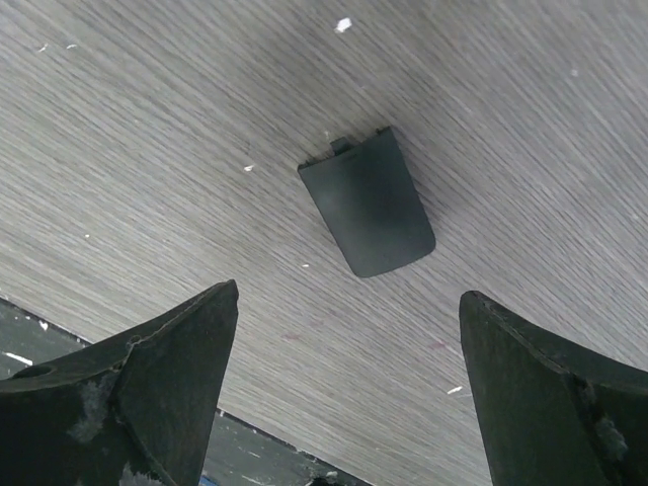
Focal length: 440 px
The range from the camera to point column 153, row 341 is 9.3 cm.
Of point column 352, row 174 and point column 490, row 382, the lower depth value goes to point column 490, row 382.
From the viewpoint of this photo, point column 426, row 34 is 14.3 cm away.
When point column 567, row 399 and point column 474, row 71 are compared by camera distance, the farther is point column 474, row 71.
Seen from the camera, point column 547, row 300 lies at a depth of 19.7 cm.
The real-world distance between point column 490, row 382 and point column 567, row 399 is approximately 4.1 cm.
